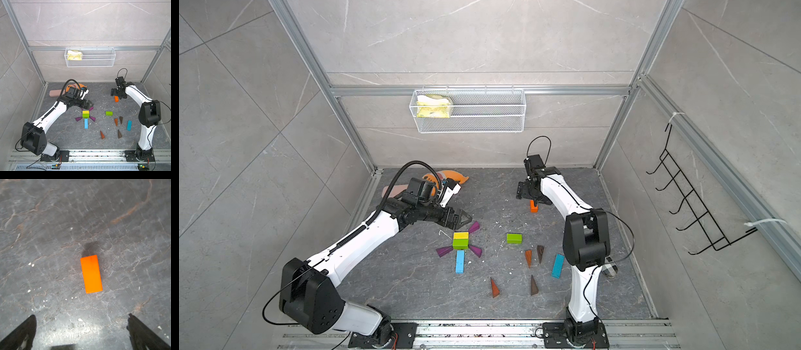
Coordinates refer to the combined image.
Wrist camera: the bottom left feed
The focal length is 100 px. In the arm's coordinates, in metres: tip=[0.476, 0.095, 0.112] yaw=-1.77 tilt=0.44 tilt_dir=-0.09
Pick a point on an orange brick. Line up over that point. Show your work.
Orange brick: pixel (91, 273)
Spot straight below the gripper: (86, 294)
Gap right in the image: about 0.007 m
Gap up in the image: about 0.034 m
Image right, in the arm's axes = (cos(yaw), sin(yaw)) = (cos(-1.77), sin(-1.77)) = (-0.198, -0.980)
Image up, in the arm's axes = (-sin(yaw), cos(yaw)) = (0.980, -0.198)
Move = gap right * image right + gap up * image up = 0.007 * (-0.198, -0.980) + 0.034 * (0.980, -0.198) = (0.032, -0.014) m
Target = tip + move = (0.476, 0.095) + (0.032, -0.014) = (0.508, 0.081) m
Length of the move = sqrt(0.032^2 + (-0.014)^2) = 0.035 m
Already lined up (within 0.02 m)? 0.035 >= 0.02, so no
